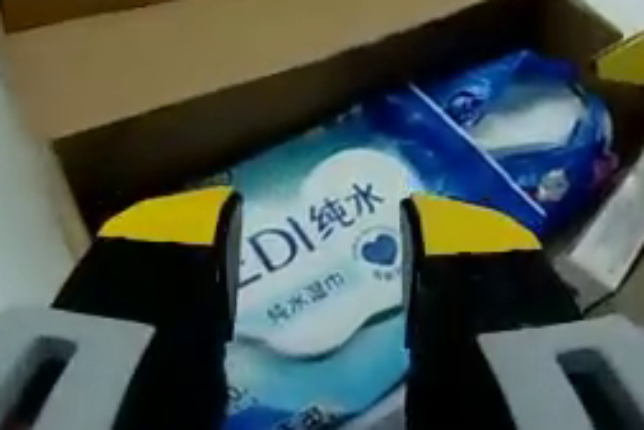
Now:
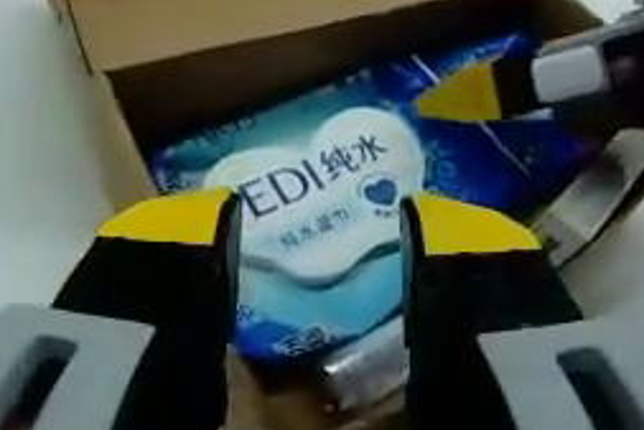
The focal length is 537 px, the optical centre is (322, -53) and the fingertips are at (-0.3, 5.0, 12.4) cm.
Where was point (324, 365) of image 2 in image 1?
out of view
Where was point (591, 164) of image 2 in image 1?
[612, 197]
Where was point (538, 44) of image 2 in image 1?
[553, 58]
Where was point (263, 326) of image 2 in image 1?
[252, 411]
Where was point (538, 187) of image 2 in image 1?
[552, 226]
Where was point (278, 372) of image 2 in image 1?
out of view
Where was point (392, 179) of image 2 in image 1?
[392, 234]
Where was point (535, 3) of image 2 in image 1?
[542, 13]
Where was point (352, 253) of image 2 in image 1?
[349, 322]
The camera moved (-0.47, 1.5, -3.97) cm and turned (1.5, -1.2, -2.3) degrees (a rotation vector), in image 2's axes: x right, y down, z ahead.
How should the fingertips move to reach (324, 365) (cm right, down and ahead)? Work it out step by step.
Match in image 1: out of view, so can't triangulate
Depth by eye: about 15.9 cm
Right of the camera: about 0.1 cm
Down from the camera: about 15.9 cm
From the fingertips = (right, down, depth) - fingertips = (0.1, 15.9, 15.9) - (-0.3, 5.0, 12.4) = (0.4, 10.9, 3.5) cm
Would the fingertips close on that exact spot? no
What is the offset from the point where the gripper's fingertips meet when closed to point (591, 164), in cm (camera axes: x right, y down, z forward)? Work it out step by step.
Match in image 1: (612, 197)
Lens distortion: too large to triangulate
Depth by eye: about 24.0 cm
Right of the camera: about 14.1 cm
Down from the camera: about 11.3 cm
From the fingertips = (right, down, depth) - fingertips = (14.1, 11.3, 24.0) - (-0.3, 5.0, 12.4) = (14.4, 6.3, 11.6) cm
Would the fingertips close on that exact spot? no
